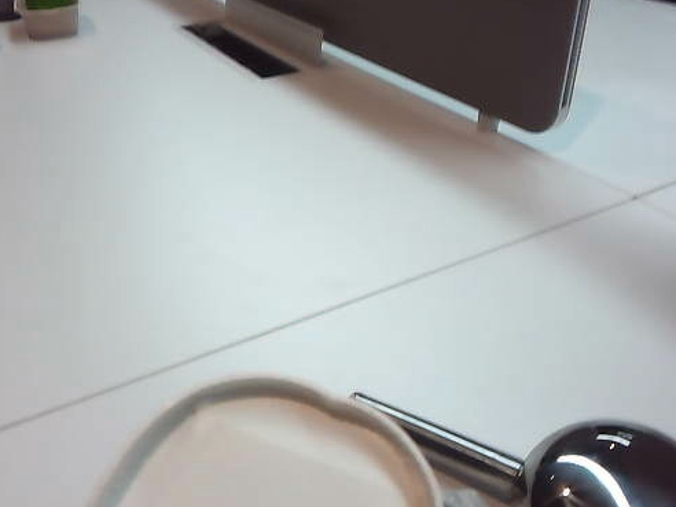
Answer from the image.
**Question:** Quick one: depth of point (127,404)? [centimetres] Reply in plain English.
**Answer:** 37.9 centimeters, roughly.

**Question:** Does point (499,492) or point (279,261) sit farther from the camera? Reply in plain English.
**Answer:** Point (279,261) is deeper.

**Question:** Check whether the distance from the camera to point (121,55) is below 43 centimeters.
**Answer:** no

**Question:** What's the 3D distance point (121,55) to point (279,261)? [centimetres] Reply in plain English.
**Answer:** The distance is about 70.0 centimeters.

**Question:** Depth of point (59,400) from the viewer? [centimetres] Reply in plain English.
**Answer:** About 38.3 centimeters.

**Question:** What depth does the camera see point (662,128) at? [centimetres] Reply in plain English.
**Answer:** Estimated at 72.4 centimeters.

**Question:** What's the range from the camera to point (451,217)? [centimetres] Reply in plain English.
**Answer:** The camera is 56.4 centimeters from point (451,217).

